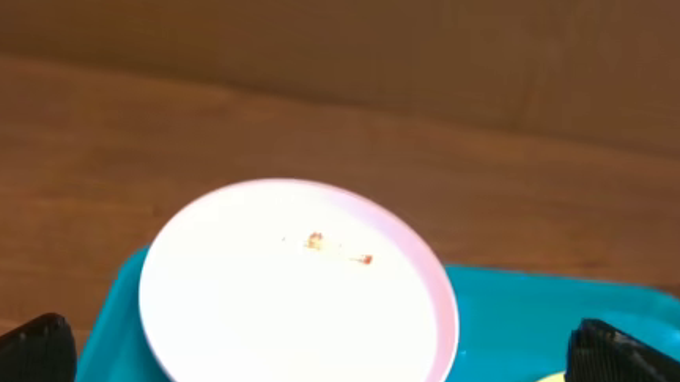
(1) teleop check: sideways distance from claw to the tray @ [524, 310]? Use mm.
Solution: right 144
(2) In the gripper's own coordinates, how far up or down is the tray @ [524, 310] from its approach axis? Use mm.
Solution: down 180
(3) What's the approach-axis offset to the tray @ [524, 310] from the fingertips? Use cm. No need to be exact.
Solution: 21
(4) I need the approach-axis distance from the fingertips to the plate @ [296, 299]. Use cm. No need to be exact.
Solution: 18
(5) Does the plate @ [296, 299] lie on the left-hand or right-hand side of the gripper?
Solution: left
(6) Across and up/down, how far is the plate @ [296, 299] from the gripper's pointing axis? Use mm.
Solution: left 15, then down 144
